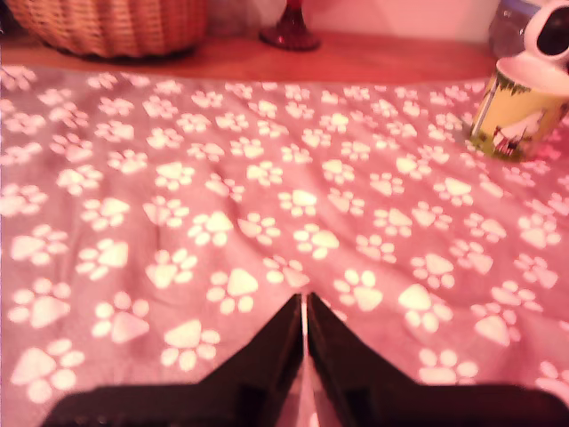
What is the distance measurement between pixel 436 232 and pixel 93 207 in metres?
0.261

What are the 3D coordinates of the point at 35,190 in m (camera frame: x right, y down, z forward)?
(-0.184, -0.019, 0.294)

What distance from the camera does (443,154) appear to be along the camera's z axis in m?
0.410

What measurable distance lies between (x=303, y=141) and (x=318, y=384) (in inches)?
12.48

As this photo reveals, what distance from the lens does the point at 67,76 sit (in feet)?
1.357

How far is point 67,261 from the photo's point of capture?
0.826 feet

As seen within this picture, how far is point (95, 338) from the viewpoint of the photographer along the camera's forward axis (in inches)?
8.57

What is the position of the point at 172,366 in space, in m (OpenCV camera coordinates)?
(-0.061, 0.079, 0.213)

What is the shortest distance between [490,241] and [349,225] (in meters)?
0.114

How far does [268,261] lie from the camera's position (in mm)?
269

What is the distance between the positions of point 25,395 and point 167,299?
0.081 meters

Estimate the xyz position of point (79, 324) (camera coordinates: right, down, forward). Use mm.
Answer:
(-115, 59, 223)

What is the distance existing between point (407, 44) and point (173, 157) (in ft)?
1.601

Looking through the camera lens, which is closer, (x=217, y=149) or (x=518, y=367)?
(x=518, y=367)

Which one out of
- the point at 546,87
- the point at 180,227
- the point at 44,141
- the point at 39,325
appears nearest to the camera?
the point at 39,325

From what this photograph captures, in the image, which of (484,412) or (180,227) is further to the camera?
(180,227)

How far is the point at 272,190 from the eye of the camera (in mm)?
332

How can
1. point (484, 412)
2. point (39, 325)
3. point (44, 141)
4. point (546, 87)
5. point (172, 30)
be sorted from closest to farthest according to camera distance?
point (484, 412) → point (39, 325) → point (44, 141) → point (546, 87) → point (172, 30)

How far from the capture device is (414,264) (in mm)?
292

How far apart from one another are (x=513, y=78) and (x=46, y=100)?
44.1cm

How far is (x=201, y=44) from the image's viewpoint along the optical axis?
54.3cm

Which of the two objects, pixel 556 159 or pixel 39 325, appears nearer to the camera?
pixel 39 325

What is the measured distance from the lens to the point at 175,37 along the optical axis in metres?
0.468
